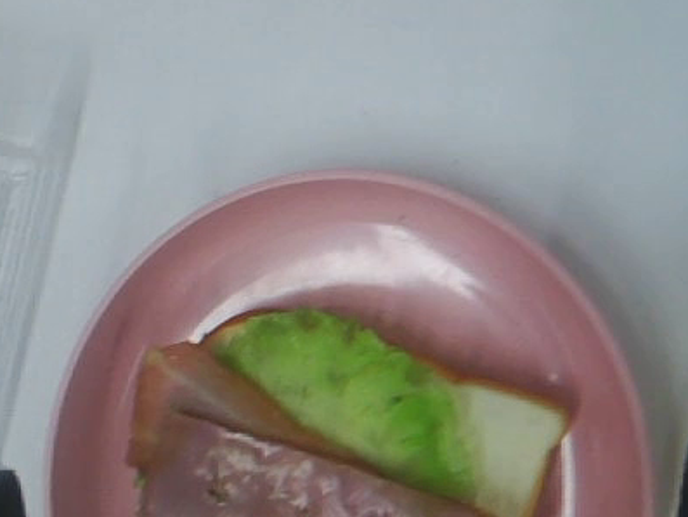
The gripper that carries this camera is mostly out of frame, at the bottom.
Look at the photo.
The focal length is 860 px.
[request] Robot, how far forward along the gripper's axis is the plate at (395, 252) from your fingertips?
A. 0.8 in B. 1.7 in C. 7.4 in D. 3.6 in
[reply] C
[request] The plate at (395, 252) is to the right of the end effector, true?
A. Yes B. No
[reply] A
